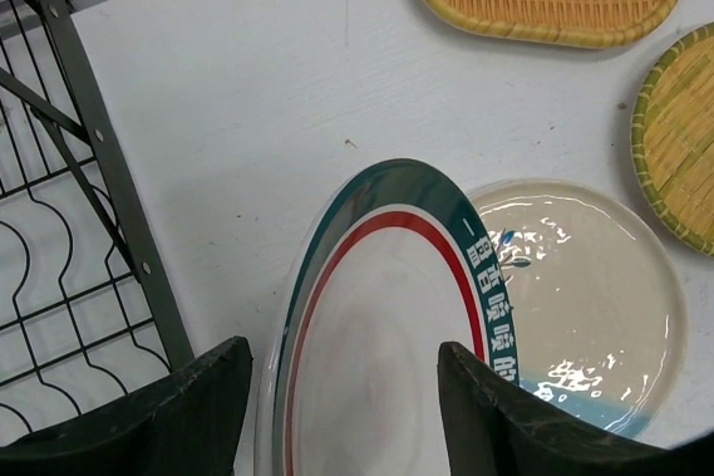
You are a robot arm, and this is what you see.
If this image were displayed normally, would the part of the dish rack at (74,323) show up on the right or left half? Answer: left
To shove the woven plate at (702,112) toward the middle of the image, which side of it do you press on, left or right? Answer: right
